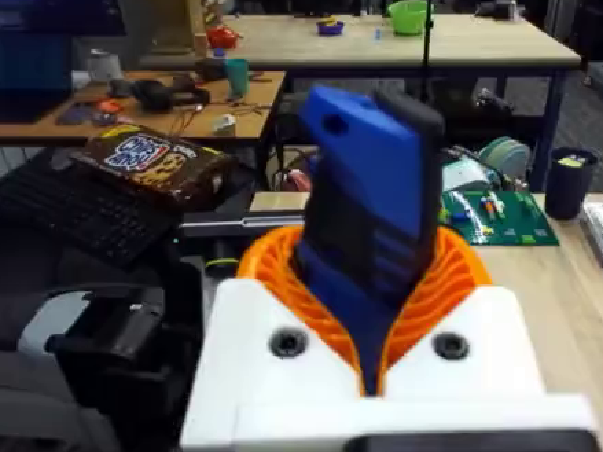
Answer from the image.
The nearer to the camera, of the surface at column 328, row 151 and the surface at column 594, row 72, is the surface at column 328, row 151.
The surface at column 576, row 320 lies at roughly 0.6 meters from the camera.
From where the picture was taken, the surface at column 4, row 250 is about 1.6 meters away.
